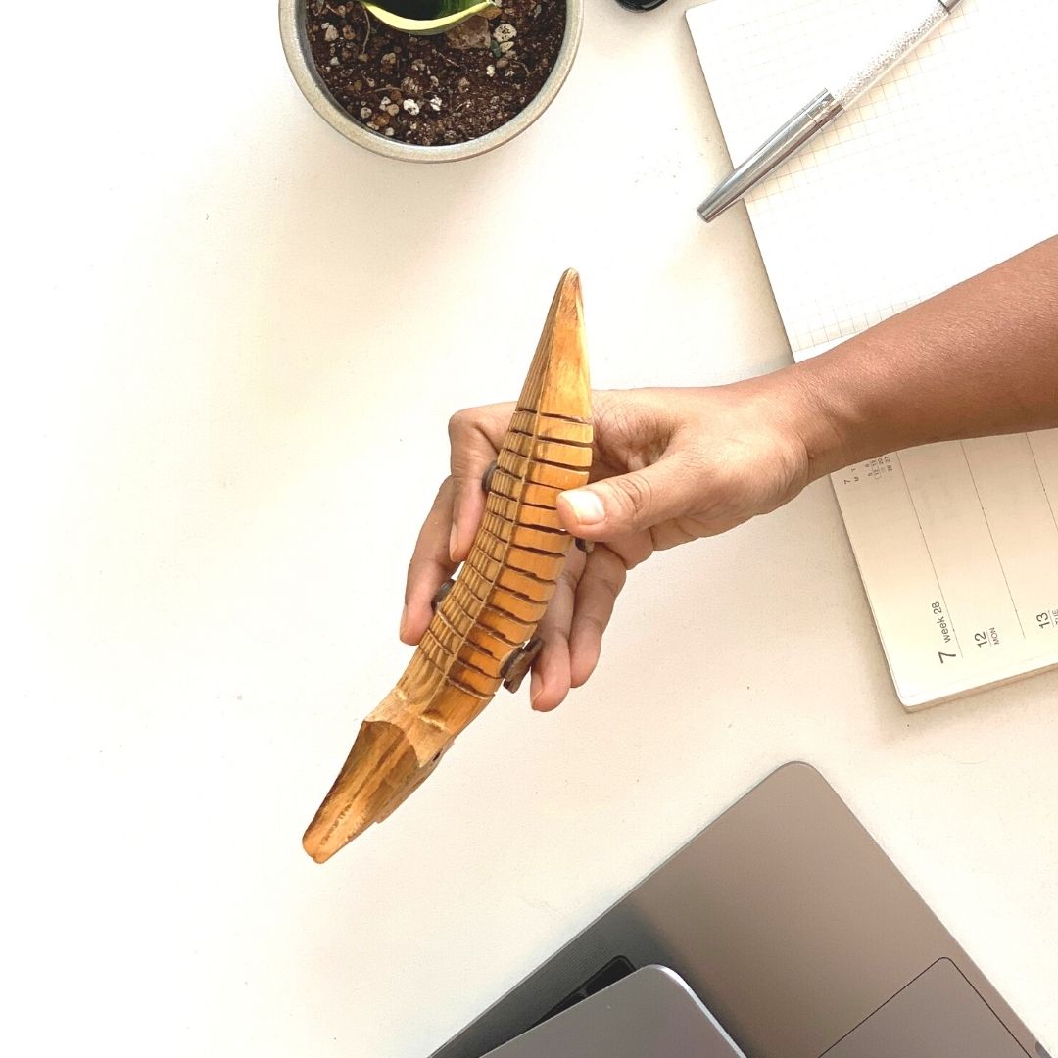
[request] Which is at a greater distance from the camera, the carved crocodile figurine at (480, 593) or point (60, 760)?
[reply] point (60, 760)
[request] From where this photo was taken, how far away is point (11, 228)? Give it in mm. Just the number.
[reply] 712
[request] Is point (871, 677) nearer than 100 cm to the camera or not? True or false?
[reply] True.
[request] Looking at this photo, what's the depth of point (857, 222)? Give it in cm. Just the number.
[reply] 71.1
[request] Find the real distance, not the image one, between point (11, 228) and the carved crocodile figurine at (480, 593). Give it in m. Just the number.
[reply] 0.318
